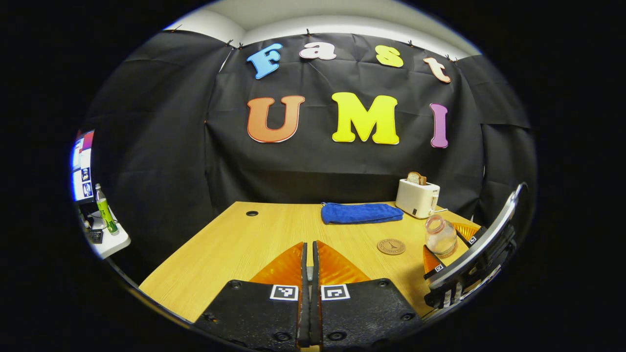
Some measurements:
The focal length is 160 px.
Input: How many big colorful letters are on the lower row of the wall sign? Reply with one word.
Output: Three
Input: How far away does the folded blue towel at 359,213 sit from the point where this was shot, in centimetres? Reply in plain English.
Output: That's 58.8 cm.
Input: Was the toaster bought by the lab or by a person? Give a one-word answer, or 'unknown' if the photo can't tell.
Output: Unknown
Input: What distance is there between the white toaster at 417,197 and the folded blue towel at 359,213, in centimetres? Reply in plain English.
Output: Around 27.2 cm.
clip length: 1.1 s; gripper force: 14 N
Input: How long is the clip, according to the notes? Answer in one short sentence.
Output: The clip is 1.1 s long.
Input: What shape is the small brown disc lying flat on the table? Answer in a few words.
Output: Round and flat
